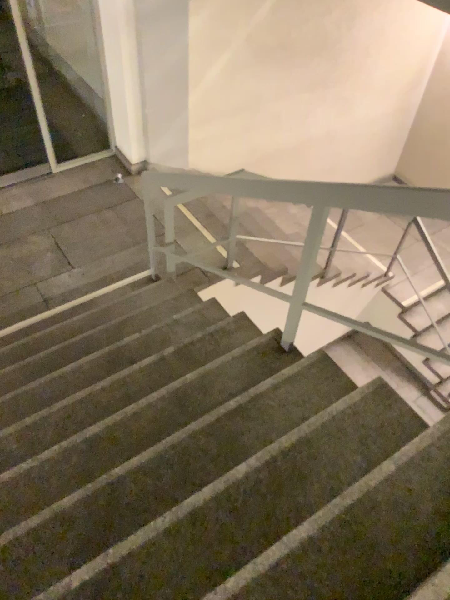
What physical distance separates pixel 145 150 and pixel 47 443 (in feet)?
10.9

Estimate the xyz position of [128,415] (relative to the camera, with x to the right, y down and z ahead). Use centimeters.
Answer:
(-42, 53, 215)

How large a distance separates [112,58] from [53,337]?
7.86ft

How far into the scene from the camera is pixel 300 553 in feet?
4.33

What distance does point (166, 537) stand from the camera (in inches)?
58.3

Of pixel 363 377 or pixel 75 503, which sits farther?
pixel 363 377

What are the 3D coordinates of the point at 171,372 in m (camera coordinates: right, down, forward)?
(-0.25, 0.38, 2.37)

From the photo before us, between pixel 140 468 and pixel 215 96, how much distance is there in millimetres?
3976

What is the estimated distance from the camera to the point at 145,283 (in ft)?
12.2

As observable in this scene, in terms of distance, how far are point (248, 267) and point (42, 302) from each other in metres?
1.78

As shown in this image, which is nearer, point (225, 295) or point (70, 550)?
point (70, 550)

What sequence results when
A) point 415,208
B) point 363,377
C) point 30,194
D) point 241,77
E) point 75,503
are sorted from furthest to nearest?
point 241,77, point 30,194, point 363,377, point 75,503, point 415,208

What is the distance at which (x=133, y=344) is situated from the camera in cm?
274

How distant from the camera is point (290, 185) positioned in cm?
179

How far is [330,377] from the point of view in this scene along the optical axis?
2084mm

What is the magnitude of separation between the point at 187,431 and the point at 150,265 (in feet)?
5.85

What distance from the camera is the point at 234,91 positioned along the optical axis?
4.91 m

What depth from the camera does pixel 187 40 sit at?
166 inches

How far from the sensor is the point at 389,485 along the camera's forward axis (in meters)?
1.46

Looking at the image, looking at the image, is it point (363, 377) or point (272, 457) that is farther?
point (363, 377)

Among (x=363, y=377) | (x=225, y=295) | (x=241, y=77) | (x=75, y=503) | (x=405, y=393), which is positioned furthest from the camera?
(x=241, y=77)

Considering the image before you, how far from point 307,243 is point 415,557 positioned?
1.07 m

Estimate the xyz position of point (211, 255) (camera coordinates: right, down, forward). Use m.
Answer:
(-0.10, -0.29, 3.74)
